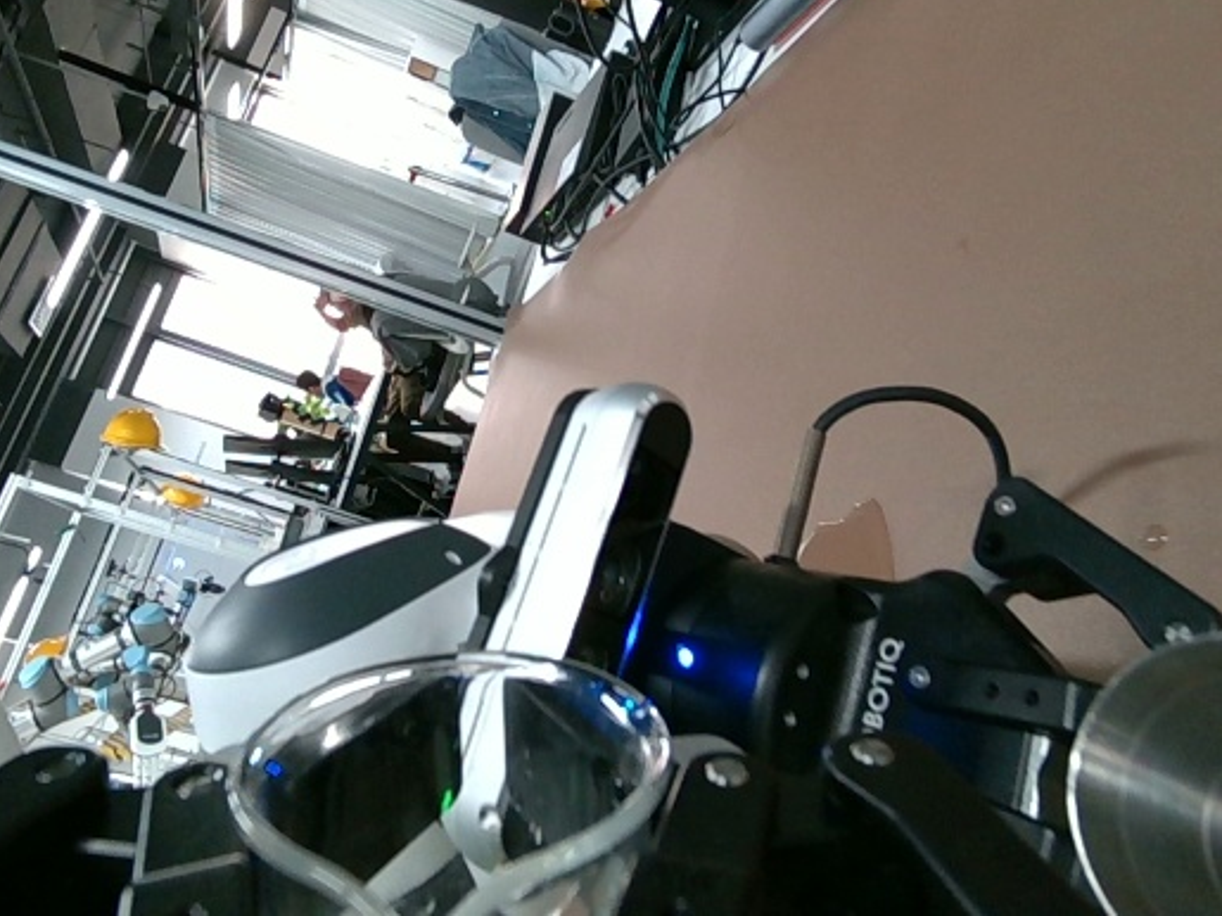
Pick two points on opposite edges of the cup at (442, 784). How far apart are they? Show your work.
Real size ≈ 5.1 cm
Edge pixels: (228, 784), (667, 784)
Apparent size = 667 − 228 = 439 px
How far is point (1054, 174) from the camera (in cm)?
37.6
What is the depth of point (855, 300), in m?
0.490
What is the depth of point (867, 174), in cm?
52.4
